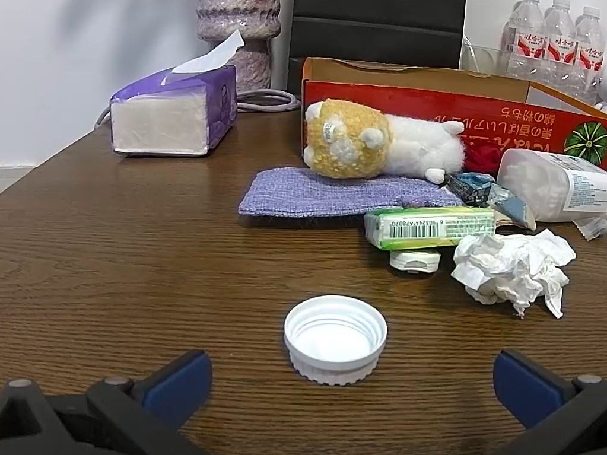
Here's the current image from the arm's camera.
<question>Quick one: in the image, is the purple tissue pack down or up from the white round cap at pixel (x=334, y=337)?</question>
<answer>Up.</answer>
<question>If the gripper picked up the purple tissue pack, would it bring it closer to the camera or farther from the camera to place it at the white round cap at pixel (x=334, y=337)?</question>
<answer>Closer.</answer>
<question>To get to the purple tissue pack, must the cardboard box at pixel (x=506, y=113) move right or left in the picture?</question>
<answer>Left.</answer>
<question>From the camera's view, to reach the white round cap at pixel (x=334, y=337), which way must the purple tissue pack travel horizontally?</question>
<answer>Right.</answer>
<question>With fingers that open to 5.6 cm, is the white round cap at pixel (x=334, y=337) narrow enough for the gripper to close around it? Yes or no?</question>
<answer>Yes.</answer>
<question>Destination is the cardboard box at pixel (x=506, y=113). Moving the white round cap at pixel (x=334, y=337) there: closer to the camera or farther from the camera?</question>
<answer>Farther.</answer>
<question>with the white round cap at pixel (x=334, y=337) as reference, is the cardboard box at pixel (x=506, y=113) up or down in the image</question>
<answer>Up.</answer>
